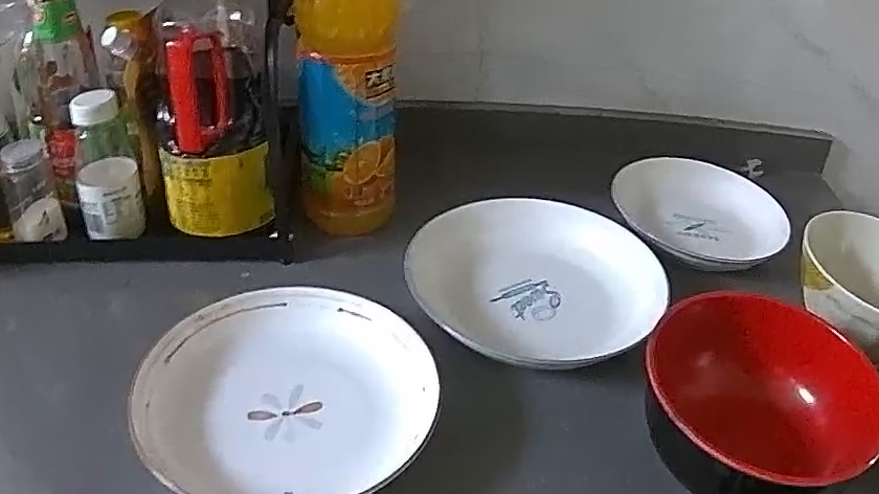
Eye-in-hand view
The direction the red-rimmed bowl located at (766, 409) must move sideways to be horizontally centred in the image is left.
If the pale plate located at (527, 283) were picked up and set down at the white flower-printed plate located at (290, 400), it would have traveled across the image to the left.
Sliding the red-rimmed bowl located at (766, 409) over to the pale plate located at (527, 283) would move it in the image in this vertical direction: up.
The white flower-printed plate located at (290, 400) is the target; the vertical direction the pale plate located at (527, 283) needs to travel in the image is down.
